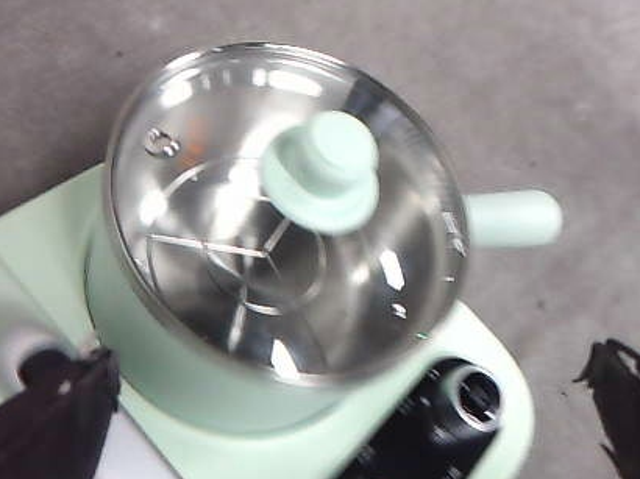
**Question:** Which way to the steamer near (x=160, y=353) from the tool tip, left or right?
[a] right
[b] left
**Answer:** b

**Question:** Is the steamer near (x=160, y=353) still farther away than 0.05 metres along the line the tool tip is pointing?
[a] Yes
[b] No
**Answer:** a

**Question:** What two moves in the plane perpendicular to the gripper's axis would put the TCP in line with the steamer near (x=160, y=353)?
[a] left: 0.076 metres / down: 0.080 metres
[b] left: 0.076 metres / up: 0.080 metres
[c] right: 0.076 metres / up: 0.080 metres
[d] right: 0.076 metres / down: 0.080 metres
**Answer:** a

